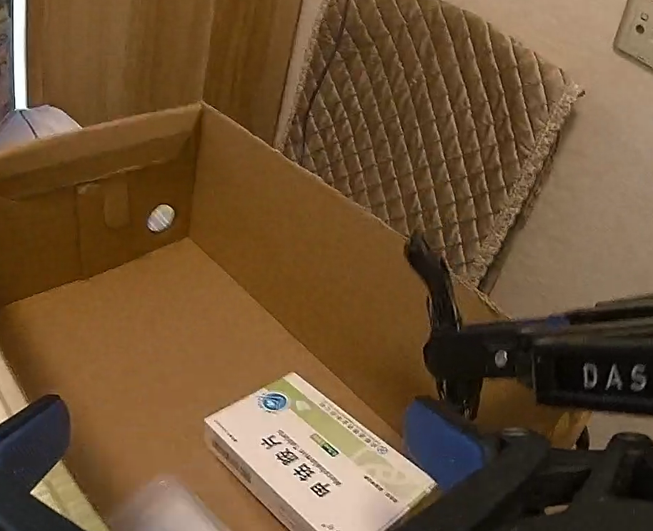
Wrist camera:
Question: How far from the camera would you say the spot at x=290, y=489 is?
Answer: Around 260 millimeters

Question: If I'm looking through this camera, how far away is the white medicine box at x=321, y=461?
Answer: Around 279 millimeters

